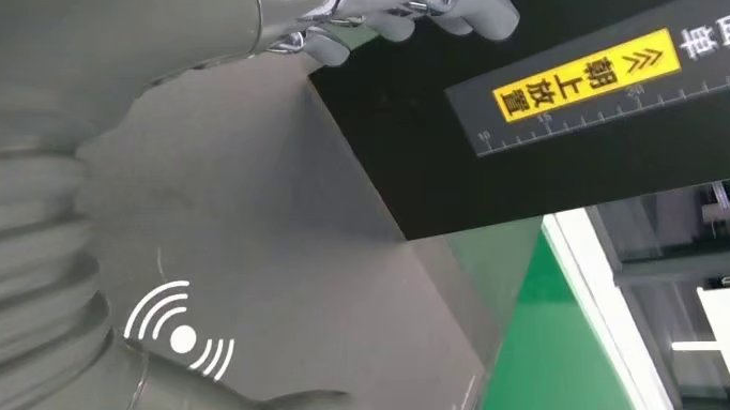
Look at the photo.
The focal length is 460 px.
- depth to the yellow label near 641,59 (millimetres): 227
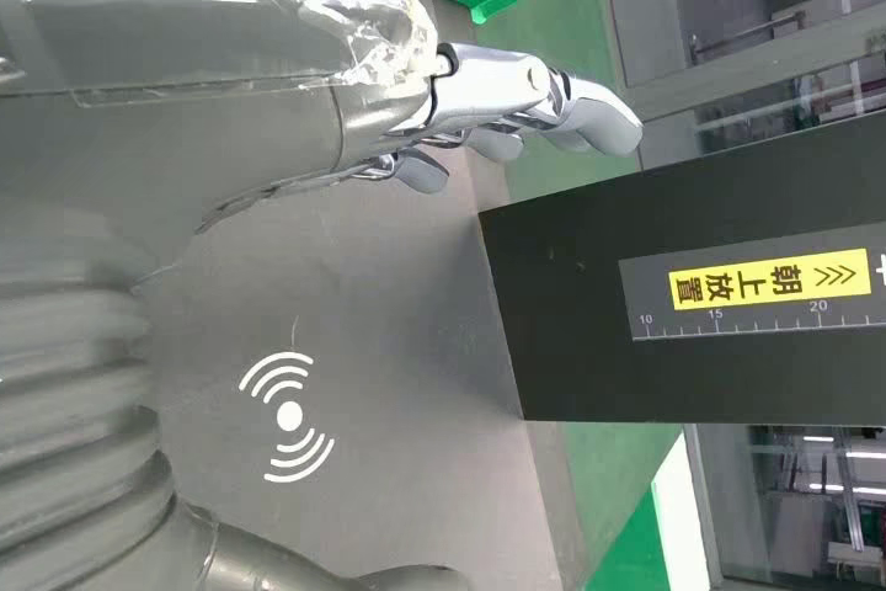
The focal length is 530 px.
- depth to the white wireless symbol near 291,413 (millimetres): 226
